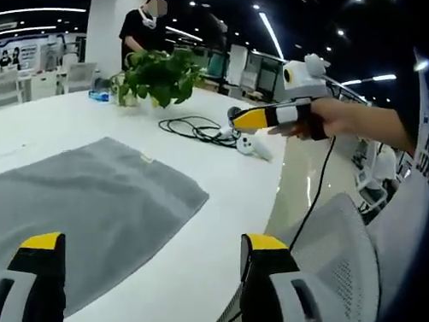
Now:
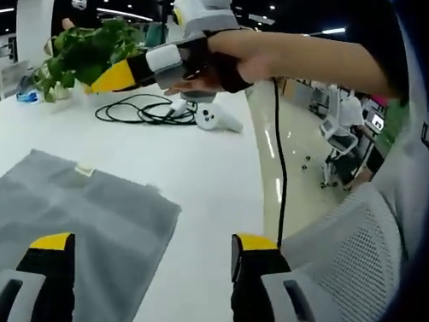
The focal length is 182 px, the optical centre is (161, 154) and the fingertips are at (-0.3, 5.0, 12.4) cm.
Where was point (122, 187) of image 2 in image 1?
[172, 174]
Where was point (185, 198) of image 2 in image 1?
[214, 192]
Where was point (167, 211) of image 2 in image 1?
[200, 195]
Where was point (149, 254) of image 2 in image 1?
[180, 217]
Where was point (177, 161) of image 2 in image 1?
[215, 169]
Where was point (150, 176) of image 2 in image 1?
[193, 173]
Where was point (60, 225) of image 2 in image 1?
[124, 185]
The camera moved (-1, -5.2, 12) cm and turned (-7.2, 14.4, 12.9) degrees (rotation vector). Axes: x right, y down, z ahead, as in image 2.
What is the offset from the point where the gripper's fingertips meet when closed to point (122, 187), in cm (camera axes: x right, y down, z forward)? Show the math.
In image 1: (172, 174)
Lens distortion: small
Without the rotation = (172, 174) rotated by (7.2, -14.4, -12.9) degrees = (128, 153)
Parallax in y = 153 - 187 = -34 px
Pixels from centre = 153 - 154 = -1 px
Depth = (focal length · move down - pixels from centre · move ahead) / parallax = (182 · (-5.2) - (-1) · 12) / (-34) = (-946.4 - (-12)) / (-34) = -934.4 / (-34) = 27.5 cm
Right of the camera ≈ -6.0 cm
Down from the camera ≈ 5.2 cm
Offset = (right, down, depth) - fingertips = (-6.0, 5.2, 27.5) - (-0.3, 5.0, 12.4) = (-5.7, 0.2, 15.1) cm
Would the fingertips close on that exact spot? no
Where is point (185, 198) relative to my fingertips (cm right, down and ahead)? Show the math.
In image 1: (214, 192)
Lens distortion: small
Without the rotation = (214, 192) rotated by (7.2, -14.4, -12.9) degrees = (171, 161)
Parallax in y = 161 - 198 = -37 px
Pixels from centre = 161 - 154 = 7 px
Depth = (focal length · move down - pixels from centre · move ahead) / parallax = (182 · (-5.2) - 7 · 12) / (-37) = (-946.4 - 84) / (-37) = -1030.4 / (-37) = 27.8 cm
Right of the camera ≈ 3.9 cm
Down from the camera ≈ 7.0 cm
Offset = (right, down, depth) - fingertips = (3.9, 7.0, 27.8) - (-0.3, 5.0, 12.4) = (4.2, 2.0, 15.4) cm
Would the fingertips close on that exact spot? no
